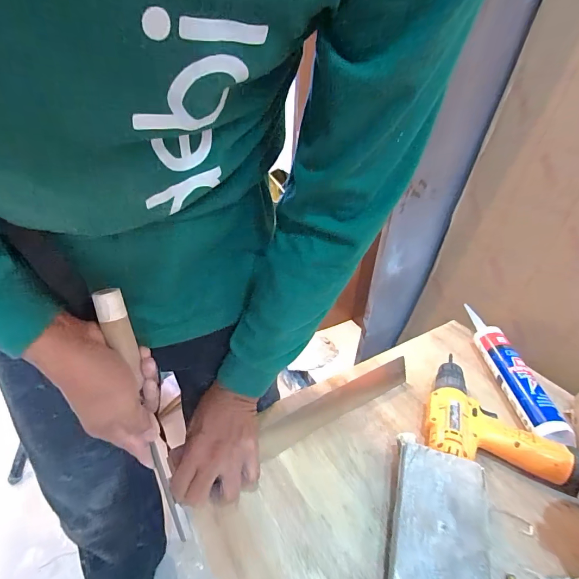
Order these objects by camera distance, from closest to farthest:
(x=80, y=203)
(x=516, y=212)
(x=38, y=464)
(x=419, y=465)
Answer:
(x=80, y=203) → (x=419, y=465) → (x=38, y=464) → (x=516, y=212)

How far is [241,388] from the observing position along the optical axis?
15.96 inches

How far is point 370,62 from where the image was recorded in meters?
0.221

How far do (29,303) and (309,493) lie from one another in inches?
14.56

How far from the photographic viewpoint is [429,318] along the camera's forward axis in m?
0.861

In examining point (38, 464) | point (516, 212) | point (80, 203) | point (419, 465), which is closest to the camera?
point (80, 203)

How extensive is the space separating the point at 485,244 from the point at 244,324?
1.951ft

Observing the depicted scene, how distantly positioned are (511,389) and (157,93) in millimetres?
604

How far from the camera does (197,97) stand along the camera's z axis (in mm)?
209

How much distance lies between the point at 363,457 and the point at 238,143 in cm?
41.9

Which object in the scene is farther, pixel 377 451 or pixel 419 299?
pixel 419 299

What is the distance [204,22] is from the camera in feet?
0.569

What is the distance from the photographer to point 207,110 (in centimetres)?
22.5

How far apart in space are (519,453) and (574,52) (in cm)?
61.0

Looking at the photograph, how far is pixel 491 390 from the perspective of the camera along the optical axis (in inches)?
23.16

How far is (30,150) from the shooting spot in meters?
0.225

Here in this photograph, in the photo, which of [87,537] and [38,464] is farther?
[87,537]

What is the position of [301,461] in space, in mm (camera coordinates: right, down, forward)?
(17, 235, 458)

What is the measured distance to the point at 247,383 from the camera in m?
0.399

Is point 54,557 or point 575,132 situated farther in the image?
point 54,557

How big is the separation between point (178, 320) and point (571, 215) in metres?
0.666

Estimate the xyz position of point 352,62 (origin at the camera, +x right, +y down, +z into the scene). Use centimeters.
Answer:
(3.9, -13.9, 22.3)

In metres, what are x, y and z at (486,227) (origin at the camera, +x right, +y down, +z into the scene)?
(0.409, -0.125, 0.737)
